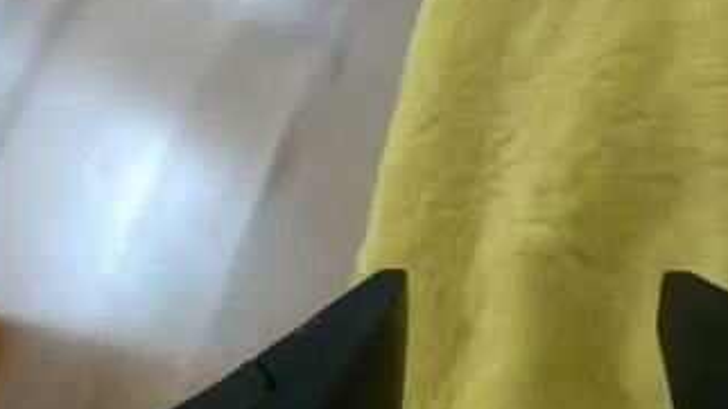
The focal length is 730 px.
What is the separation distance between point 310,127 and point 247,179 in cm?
2.3

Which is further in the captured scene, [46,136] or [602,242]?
[46,136]

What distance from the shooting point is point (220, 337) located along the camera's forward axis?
0.190m

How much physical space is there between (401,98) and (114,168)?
0.108 meters

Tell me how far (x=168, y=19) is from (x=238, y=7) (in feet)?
0.110

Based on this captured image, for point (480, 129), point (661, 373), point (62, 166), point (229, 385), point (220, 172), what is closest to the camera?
point (229, 385)

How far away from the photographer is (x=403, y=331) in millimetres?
103

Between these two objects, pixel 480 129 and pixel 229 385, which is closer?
pixel 229 385

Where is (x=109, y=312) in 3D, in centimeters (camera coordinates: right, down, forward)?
(-6.9, 3.0, 21.7)

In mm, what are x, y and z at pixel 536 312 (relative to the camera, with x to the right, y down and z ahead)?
(34, 22, 143)

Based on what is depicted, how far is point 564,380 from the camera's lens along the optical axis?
13.5 cm

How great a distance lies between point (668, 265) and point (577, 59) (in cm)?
5.5

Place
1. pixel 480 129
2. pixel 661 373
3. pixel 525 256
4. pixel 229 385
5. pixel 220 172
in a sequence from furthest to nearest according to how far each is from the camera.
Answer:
1. pixel 220 172
2. pixel 480 129
3. pixel 525 256
4. pixel 661 373
5. pixel 229 385

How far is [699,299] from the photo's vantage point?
89 millimetres

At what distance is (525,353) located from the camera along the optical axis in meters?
0.141

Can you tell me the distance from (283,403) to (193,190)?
0.532 ft

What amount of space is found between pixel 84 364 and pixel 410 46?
0.405 feet

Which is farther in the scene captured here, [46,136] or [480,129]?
[46,136]

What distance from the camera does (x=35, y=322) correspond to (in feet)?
0.760

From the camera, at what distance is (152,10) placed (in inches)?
11.16

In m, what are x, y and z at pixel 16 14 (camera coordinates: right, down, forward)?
(-0.147, -0.082, 0.337)

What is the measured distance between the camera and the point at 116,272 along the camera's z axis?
0.731 feet

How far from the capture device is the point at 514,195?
157mm
